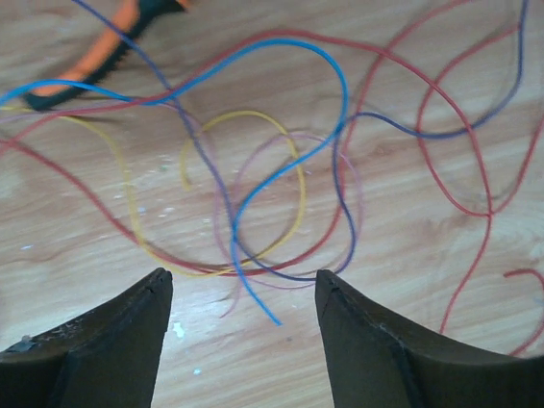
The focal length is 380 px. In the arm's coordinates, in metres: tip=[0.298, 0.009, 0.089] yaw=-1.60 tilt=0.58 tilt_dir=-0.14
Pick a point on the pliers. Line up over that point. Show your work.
Pliers: pixel (136, 14)
Spot straight below the gripper: (225, 226)
Error right in the image ≈ -0.039 m
Error up in the image ≈ 0.105 m
Image right, in the arm's axes = (cos(yaw), sin(yaw)) = (cos(-1.60), sin(-1.60)) = (-0.029, -1.000)
Image up, in the arm's axes = (-sin(yaw), cos(yaw)) = (1.000, -0.029)
Move = error right * image right + error up * image up = -0.039 * (-0.029, -1.000) + 0.105 * (1.000, -0.029) = (0.106, 0.036) m
Target = tip + move = (0.298, 0.009) + (0.106, 0.036) = (0.404, 0.045) m
Length of the move = sqrt(0.106^2 + 0.036^2) = 0.112 m
Lined up before the move (within 0.02 m)? 0.112 >= 0.02, so no
